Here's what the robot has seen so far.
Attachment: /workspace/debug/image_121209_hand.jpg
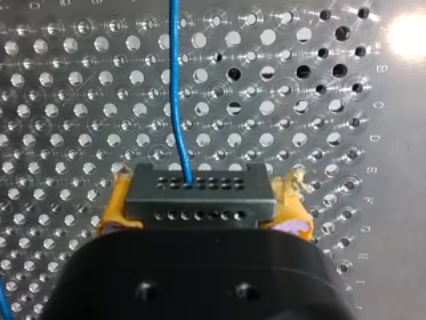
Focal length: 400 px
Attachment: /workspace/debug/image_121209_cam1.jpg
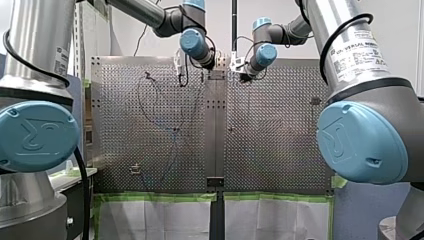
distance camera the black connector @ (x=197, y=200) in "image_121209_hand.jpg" 121 mm
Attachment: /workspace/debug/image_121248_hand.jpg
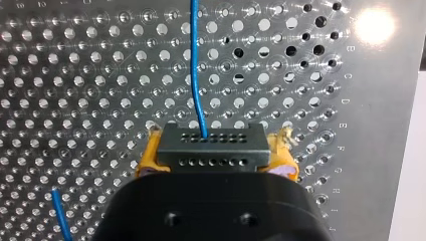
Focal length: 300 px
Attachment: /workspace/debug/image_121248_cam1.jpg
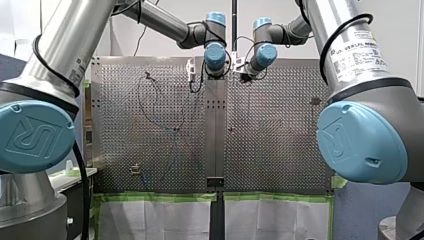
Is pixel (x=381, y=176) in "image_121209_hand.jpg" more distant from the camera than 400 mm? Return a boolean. false
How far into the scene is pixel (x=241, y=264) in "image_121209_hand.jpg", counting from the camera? 77 mm
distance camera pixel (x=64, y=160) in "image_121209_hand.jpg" 272 mm
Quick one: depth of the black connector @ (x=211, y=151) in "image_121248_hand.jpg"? 118 mm
